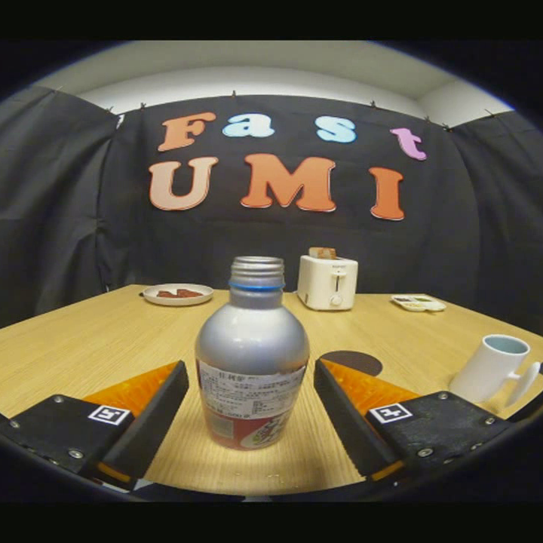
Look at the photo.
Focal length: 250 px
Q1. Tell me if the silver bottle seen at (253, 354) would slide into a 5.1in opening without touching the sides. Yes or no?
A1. Yes.

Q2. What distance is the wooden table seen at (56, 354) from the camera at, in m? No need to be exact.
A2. 0.27m.

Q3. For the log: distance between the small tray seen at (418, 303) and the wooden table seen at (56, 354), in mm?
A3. 807mm.

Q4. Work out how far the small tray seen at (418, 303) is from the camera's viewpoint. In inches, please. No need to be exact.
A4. 22in.

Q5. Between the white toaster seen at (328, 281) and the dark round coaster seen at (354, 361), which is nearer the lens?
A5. The dark round coaster.

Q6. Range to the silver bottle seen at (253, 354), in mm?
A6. 119mm.

